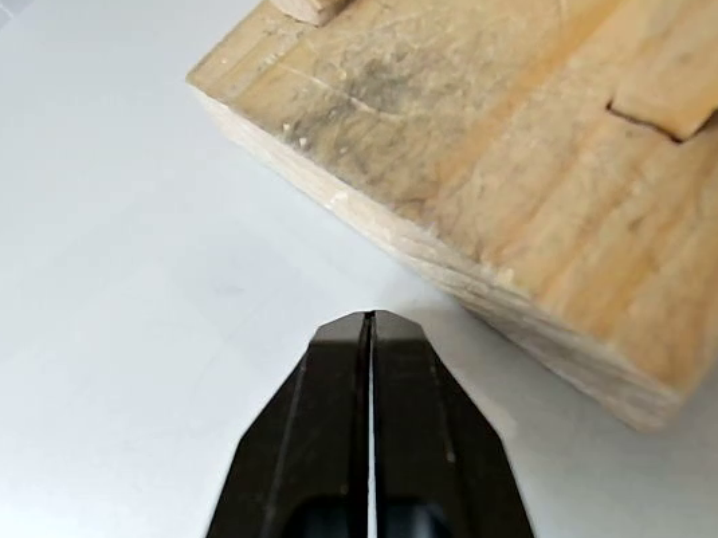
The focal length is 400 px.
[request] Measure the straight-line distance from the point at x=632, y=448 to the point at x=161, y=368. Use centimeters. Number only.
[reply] 12.1
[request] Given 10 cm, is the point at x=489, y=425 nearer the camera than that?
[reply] yes
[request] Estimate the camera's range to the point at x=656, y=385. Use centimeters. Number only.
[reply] 6.3
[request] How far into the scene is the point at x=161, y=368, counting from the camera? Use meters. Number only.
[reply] 0.119
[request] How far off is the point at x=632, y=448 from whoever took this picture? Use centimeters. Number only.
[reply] 8.2
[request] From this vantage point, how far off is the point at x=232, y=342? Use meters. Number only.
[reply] 0.118
